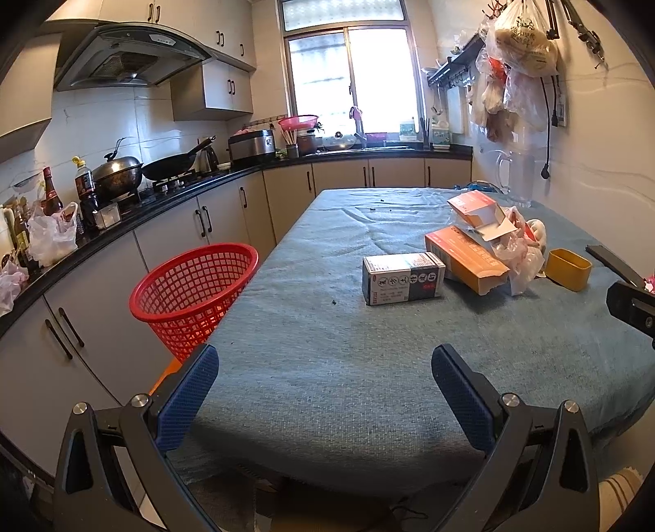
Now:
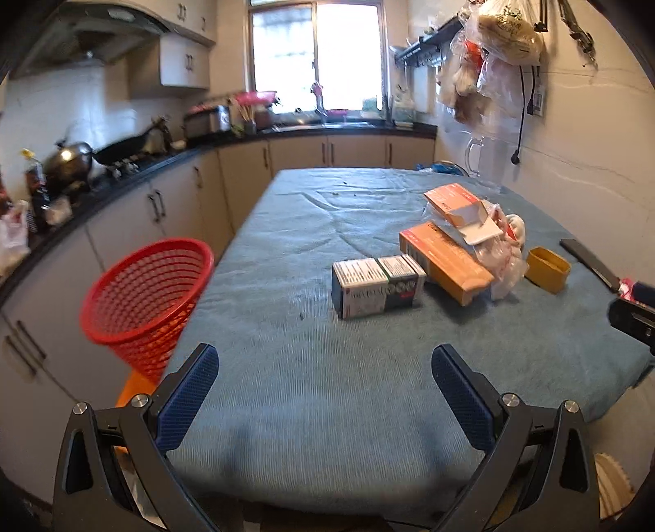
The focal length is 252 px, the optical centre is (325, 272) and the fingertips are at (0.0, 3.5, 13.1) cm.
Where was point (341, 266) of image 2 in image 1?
[370, 259]
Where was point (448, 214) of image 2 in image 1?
[467, 215]
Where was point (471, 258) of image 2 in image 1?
[489, 254]
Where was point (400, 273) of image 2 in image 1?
[421, 265]
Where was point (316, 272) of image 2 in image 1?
[350, 270]
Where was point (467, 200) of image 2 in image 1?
[484, 202]
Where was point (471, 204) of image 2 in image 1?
[488, 206]
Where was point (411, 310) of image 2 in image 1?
[434, 300]
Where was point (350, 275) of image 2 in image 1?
[377, 265]
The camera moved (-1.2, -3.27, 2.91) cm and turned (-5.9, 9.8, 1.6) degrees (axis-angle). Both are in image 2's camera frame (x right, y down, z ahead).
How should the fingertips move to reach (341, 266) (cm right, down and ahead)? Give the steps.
In image 1: (370, 259)
Lens distortion: small
With the camera's turn undone = (370, 259) rotated by (5.9, -9.8, -1.6) degrees = (326, 232)
Shift in y = 232 − 266 = -34 px
Pixels from centre = 232 − 272 = -40 px
Depth = (focal length × move down − pixels from centre × move ahead) / shift = (252 × (-3.27) − (-40) × 2.91) / (-34) = (-824.04 − (-116.4)) / (-34) = -707.64 / (-34) = 20.8 cm
Right of the camera = (x − centre x) × depth / focal length = (341 − 325) × 20.8 / 252 = 1.3 cm
Down from the camera = (y − centre y) × depth / focal length = (266 − 272) × 20.8 / 252 = -0.5 cm
Offset = (right, down, depth) − fingertips = (1.3, -0.5, 20.8) − (0.0, 3.5, 13.1) = (1.3, -4.0, 7.7) cm
Would closing now pinch that exact spot? no
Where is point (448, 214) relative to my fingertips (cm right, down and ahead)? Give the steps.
In image 1: (467, 215)
Lens distortion: too large to triangulate
Estimated depth ≈ 22.2 cm
Right of the camera ≈ 12.1 cm
Down from the camera ≈ -5.7 cm
Offset = (right, down, depth) − fingertips = (12.1, -5.7, 22.2) − (0.0, 3.5, 13.1) = (12.1, -9.2, 9.1) cm
Would closing now pinch that exact spot? no
